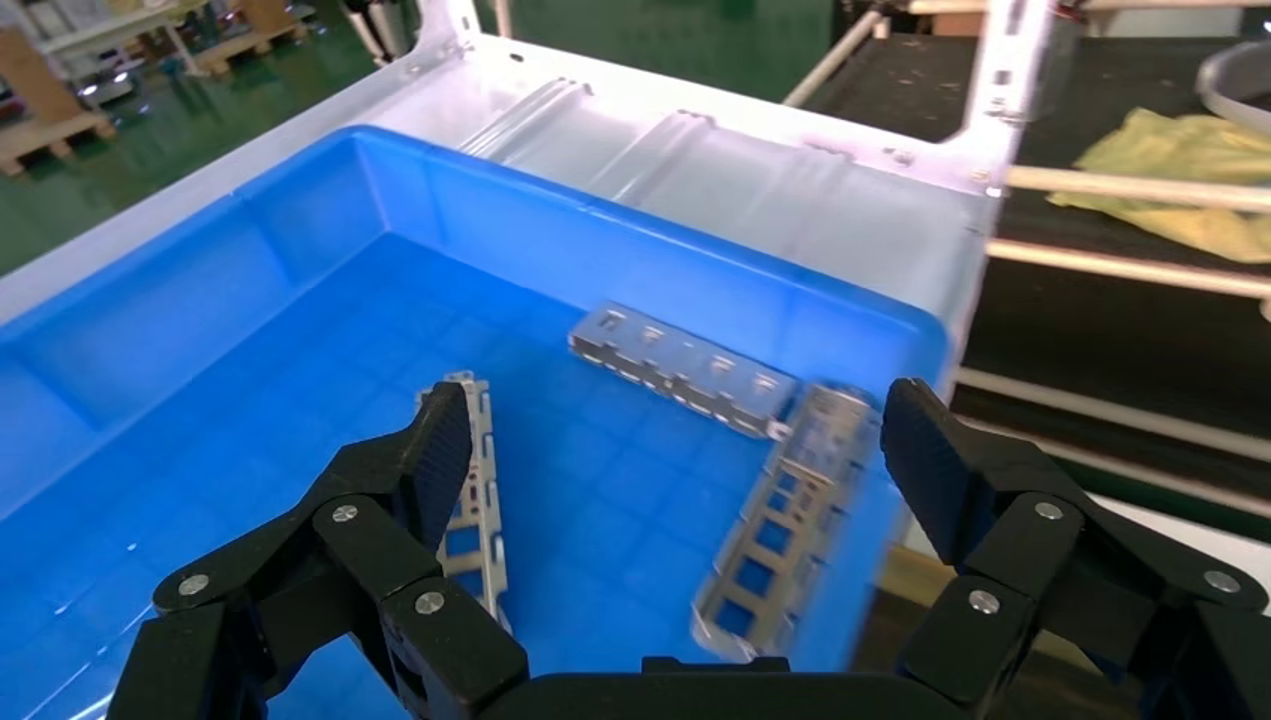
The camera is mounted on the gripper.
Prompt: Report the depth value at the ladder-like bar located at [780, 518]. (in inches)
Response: 10.9 in

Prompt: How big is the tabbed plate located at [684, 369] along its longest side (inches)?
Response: 4.6 in

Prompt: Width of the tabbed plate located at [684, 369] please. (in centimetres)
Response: 3.6 cm

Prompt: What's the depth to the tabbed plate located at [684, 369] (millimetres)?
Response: 326 mm

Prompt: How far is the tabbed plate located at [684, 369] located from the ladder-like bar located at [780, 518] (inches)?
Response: 3.5 in

